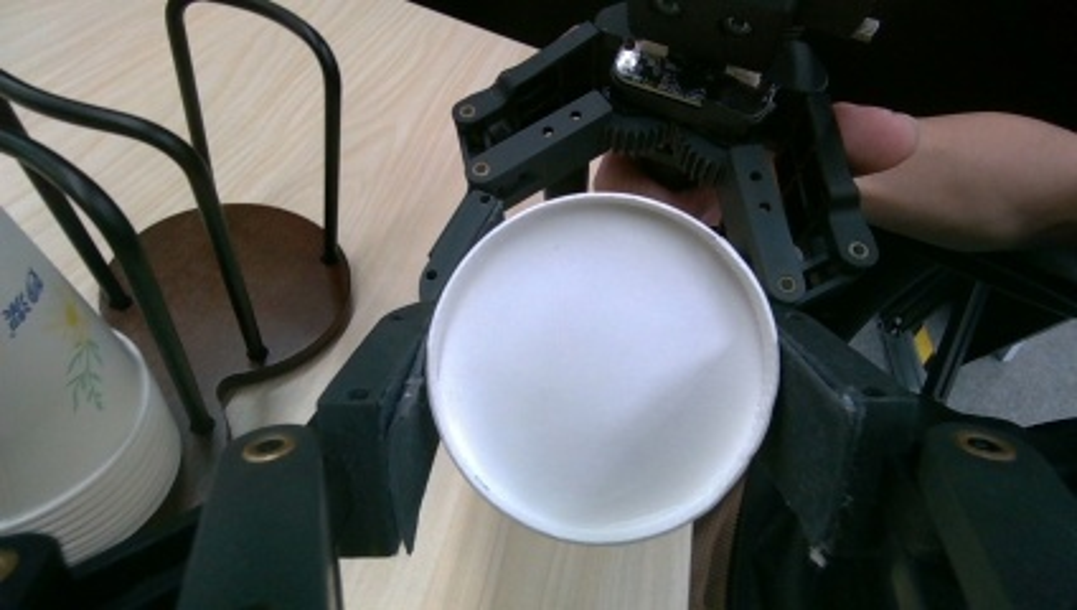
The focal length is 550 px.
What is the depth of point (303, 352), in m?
0.252
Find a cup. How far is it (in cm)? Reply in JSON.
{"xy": [603, 339], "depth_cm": 8.6}
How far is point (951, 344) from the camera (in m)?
1.238
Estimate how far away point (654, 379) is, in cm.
8.5
